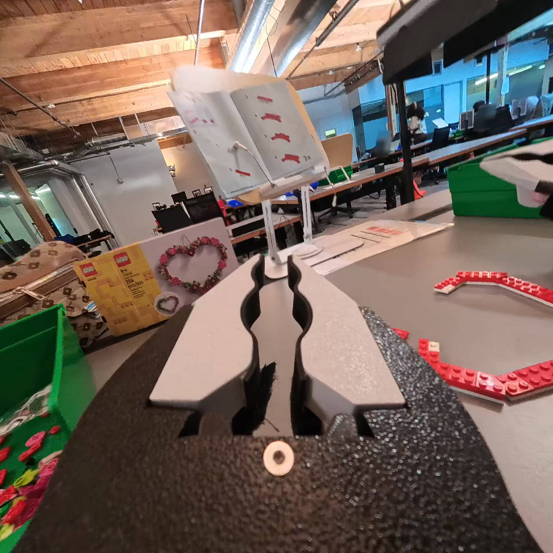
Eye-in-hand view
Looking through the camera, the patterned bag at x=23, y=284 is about 15.4 inches away.
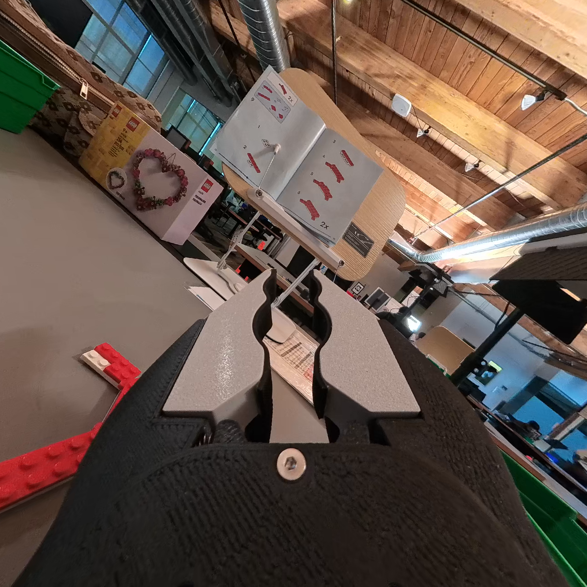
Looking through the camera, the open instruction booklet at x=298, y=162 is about 16.5 inches away.
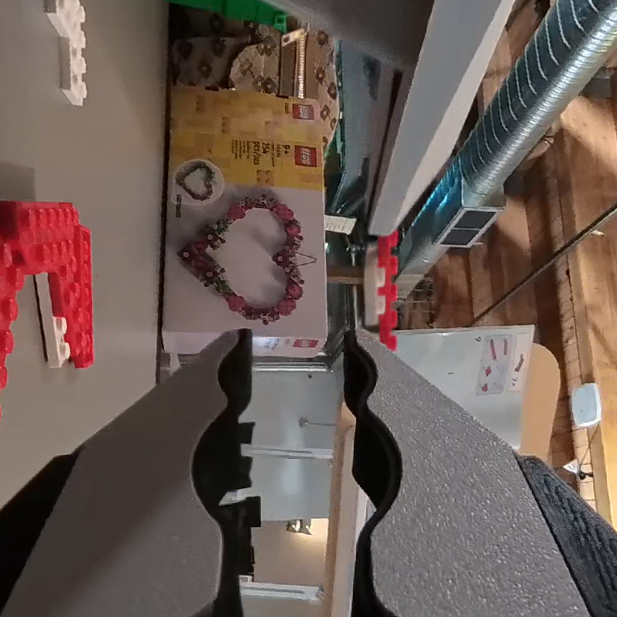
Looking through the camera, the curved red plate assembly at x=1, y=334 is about 4.9 inches away.
